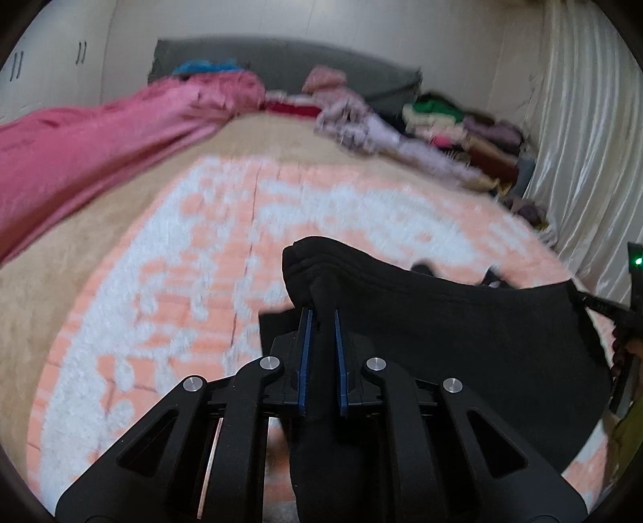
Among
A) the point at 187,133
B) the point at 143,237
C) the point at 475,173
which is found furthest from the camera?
the point at 475,173

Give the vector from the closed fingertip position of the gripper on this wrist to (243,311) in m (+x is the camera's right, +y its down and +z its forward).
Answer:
(-0.060, 0.008, 0.050)

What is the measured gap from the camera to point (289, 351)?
0.084 metres

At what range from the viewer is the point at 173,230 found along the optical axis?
0.246 metres

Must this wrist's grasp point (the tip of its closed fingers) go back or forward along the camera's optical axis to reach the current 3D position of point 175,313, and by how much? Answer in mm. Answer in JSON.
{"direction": "forward", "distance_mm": 32}

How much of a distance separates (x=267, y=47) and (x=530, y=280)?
202.1 centimetres

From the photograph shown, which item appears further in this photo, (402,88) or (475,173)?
(402,88)

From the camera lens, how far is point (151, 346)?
13.5 cm

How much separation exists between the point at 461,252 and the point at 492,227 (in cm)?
26.5

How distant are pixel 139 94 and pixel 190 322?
127.9 centimetres

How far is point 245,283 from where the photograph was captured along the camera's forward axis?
207 millimetres

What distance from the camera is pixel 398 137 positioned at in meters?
0.909

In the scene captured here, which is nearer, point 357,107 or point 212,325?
point 212,325

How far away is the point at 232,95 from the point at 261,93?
1.169 feet

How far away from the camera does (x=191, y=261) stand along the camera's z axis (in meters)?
0.213

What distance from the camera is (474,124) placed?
1.367 meters

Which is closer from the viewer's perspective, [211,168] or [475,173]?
[211,168]

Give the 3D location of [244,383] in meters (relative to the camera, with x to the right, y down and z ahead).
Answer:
(-0.023, 0.038, 0.064)

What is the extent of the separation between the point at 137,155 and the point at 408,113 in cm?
187.1

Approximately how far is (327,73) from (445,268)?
1572 millimetres

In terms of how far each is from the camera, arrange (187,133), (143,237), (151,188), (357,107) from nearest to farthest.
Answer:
(143,237) → (151,188) → (187,133) → (357,107)

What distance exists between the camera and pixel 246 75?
3.619ft

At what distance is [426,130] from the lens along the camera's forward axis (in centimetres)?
143.3

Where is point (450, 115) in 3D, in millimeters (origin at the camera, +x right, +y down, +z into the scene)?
(911, -995, 1366)

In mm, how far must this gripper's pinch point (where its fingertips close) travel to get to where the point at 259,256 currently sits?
132

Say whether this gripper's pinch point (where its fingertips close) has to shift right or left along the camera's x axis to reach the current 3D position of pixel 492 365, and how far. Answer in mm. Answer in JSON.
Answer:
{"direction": "right", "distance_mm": 127}

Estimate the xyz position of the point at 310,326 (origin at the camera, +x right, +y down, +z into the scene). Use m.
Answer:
(-0.005, 0.029, 0.100)
